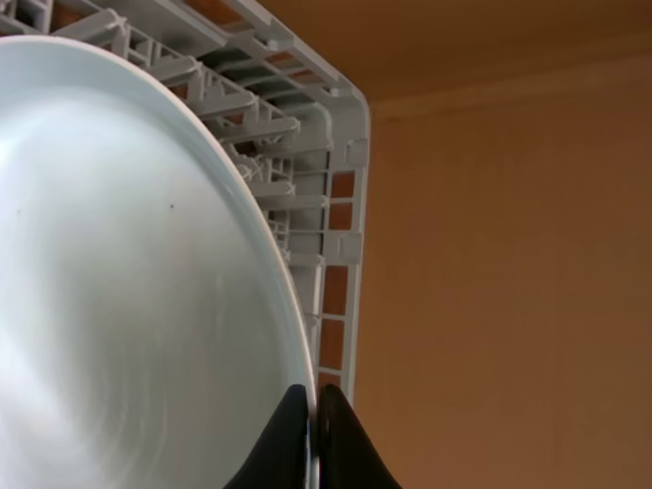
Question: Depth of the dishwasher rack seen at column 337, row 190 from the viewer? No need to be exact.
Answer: 44 cm

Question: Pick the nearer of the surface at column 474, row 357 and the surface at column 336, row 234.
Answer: the surface at column 336, row 234

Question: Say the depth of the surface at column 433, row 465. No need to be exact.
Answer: 55 cm

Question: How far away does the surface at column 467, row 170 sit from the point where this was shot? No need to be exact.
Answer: 56 cm

